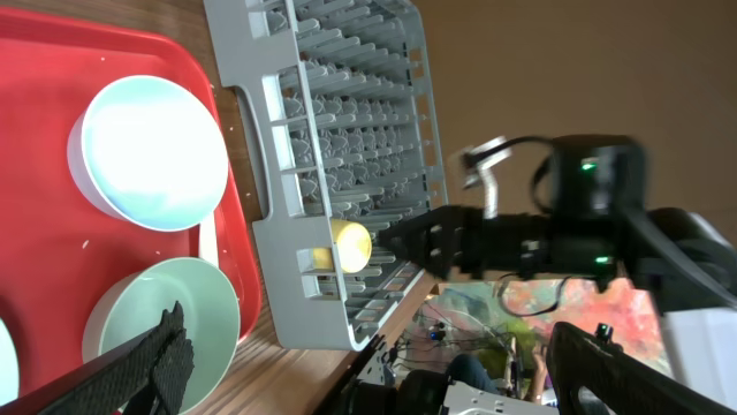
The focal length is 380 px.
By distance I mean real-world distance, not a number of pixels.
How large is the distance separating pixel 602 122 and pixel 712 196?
0.25 metres

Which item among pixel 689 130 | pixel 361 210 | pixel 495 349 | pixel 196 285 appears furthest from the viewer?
pixel 495 349

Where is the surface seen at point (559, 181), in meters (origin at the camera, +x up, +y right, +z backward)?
(0.023, 0.159, -0.313)

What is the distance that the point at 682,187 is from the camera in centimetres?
74.6

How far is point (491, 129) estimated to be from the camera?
0.86 metres

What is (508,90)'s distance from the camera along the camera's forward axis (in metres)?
0.82

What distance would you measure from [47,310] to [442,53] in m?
0.82

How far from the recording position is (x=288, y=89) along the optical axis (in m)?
0.39

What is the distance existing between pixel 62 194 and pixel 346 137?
38.4cm

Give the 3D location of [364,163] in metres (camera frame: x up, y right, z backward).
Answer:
(0.079, -0.010, -0.653)

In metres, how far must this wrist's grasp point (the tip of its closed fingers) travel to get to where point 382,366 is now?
0.60

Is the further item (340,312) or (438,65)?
(438,65)

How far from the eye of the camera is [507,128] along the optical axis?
843 mm

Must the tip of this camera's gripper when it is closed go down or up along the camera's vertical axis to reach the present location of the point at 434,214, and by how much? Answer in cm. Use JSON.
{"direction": "up", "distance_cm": 2.8}

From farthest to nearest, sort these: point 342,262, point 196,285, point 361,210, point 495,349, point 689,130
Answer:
point 495,349
point 689,130
point 361,210
point 342,262
point 196,285

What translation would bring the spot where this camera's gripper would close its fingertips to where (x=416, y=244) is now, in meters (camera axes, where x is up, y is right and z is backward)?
(0.001, 0.043, -0.248)

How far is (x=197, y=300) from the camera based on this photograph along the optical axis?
0.33 m

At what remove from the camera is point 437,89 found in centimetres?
87.0

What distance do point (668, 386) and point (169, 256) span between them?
13.79 inches

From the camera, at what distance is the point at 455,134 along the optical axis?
2.917 feet

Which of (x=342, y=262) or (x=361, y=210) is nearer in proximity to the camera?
(x=342, y=262)

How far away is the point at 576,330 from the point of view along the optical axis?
0.09 metres

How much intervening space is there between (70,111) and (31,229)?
0.09 m

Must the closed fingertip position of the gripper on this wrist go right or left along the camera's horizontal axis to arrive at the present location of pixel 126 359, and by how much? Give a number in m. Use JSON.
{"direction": "left", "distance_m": 0.047}

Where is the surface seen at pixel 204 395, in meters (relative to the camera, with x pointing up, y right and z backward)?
(-0.151, -0.133, -0.299)

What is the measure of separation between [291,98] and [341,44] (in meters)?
0.17

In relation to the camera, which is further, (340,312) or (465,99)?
(465,99)
